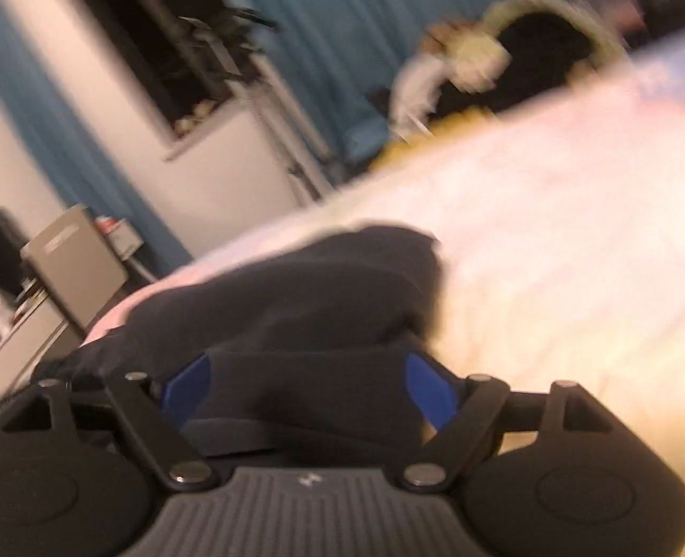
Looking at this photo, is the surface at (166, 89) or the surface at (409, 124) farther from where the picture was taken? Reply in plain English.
In this photo, of the surface at (166, 89) and the surface at (409, 124), the more distant one is the surface at (166, 89).

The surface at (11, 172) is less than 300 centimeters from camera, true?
yes

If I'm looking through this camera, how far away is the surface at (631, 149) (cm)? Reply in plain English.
Along the camera's viewing axis, the surface at (631, 149) is 26.7 centimeters out.

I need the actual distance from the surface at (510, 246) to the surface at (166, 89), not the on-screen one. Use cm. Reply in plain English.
The actual distance between the surface at (510, 246) and the surface at (166, 89) is close to 177.8 centimeters.

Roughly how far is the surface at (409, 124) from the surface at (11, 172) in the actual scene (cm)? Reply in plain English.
The distance separating the surface at (409, 124) and the surface at (11, 172) is roughly 191.9 centimeters.

